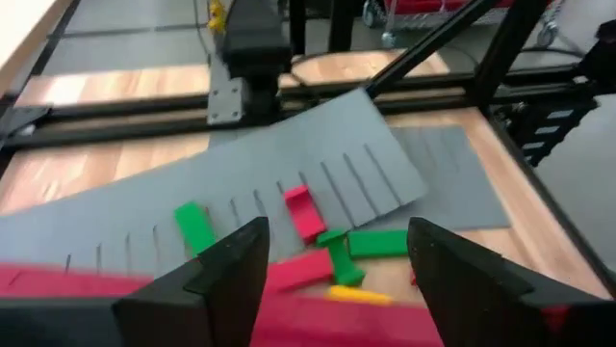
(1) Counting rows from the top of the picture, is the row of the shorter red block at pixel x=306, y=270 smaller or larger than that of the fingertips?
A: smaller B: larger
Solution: B: larger
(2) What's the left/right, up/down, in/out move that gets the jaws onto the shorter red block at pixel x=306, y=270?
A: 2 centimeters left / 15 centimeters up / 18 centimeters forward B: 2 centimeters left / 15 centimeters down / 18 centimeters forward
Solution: B: 2 centimeters left / 15 centimeters down / 18 centimeters forward
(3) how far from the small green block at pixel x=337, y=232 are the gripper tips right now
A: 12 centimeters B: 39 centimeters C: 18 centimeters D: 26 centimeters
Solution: D: 26 centimeters
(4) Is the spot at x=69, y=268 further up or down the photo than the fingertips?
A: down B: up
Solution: A: down
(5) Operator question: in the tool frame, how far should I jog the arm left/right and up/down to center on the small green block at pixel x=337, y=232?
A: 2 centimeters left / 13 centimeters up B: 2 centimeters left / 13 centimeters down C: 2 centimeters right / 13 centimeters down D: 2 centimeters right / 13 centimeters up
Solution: C: 2 centimeters right / 13 centimeters down
